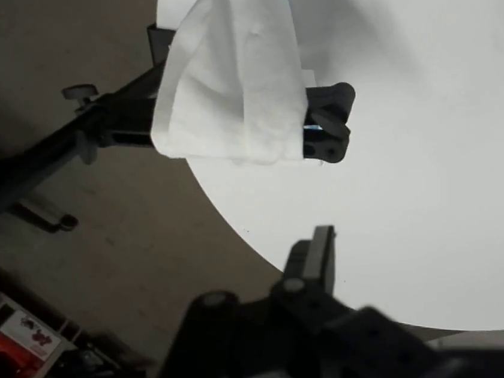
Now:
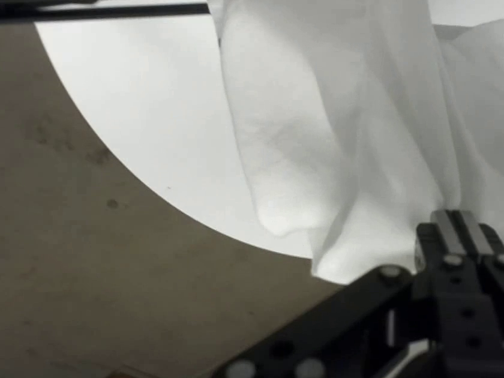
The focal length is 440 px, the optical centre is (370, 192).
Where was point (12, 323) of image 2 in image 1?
[130, 284]
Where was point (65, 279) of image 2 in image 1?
[174, 257]
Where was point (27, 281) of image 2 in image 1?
[146, 253]
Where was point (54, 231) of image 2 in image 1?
[172, 217]
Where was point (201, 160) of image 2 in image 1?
[275, 212]
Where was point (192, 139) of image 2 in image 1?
[270, 194]
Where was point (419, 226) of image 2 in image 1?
moved
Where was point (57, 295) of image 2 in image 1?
[166, 269]
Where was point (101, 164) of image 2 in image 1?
hidden
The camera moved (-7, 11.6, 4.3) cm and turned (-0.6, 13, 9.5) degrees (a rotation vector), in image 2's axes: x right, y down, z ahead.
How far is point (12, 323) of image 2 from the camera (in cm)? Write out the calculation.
Same point in image 1: (130, 284)
Lens distortion: small
Corrected for the turn = (130, 284) rotated by (0.6, -13, -9.5) degrees = (4, 348)
Parallax in y = 348 - 323 = 25 px
Pixels from centre = 348 - 192 = 156 px
Depth = (focal length * move down - pixels from centre * move ahead) / parallax = (440 * 11.6 - 156 * 4.3) / 25 = (5104 - 670.8) / 25 = 4433.2 / 25 = 177.3 cm
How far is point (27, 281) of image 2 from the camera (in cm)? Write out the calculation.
Same point in image 1: (146, 253)
Lens distortion: small
Corrected for the turn = (146, 253) rotated by (0.6, -13, -9.5) degrees = (18, 309)
Parallax in y = 309 - 281 = 28 px
Pixels from centre = 309 - 192 = 117 px
Depth = (focal length * move down - pixels from centre * move ahead) / parallax = (440 * 11.6 - 117 * 4.3) / 28 = (5104 - 503.1) / 28 = 4600.9 / 28 = 164.3 cm
